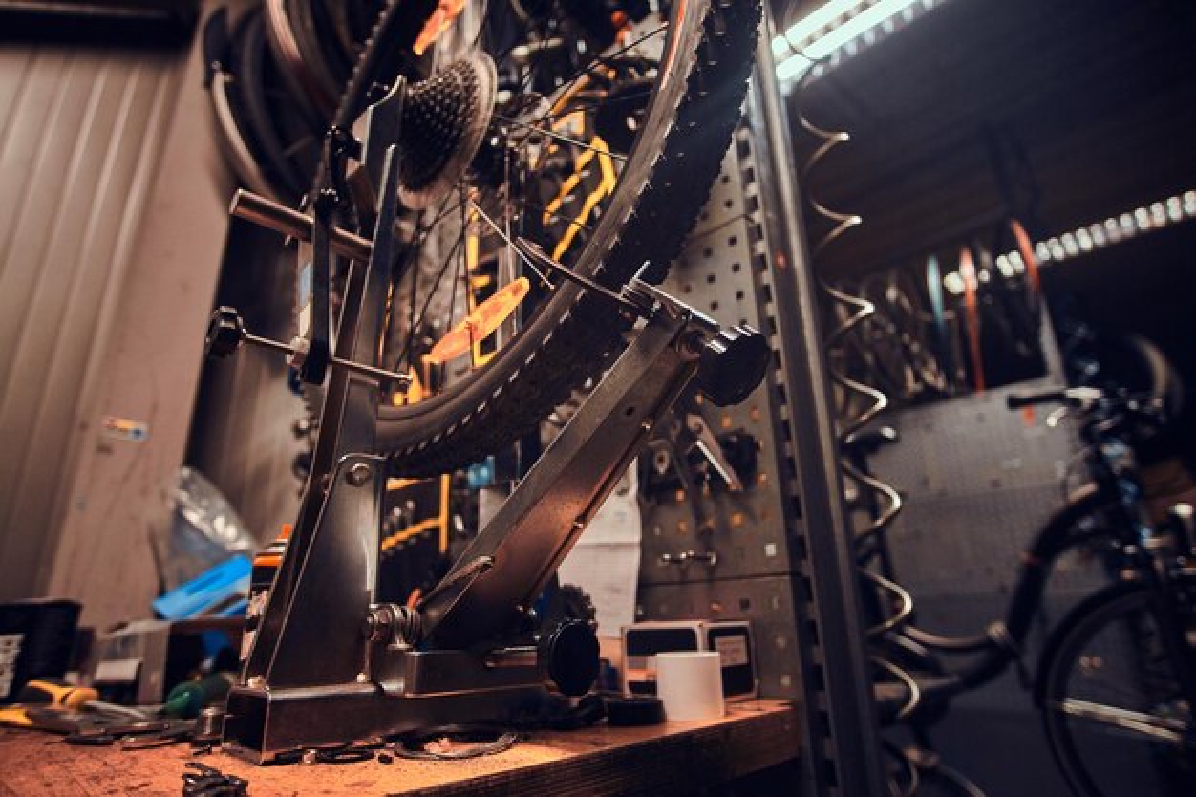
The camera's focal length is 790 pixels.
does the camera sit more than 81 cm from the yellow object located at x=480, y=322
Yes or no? No
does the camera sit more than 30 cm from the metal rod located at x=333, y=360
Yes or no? Yes
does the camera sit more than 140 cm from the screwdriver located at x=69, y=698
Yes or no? No
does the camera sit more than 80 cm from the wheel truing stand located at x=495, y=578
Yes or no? No
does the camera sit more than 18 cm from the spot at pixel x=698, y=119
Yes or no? Yes
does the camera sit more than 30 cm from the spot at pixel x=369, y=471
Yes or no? Yes
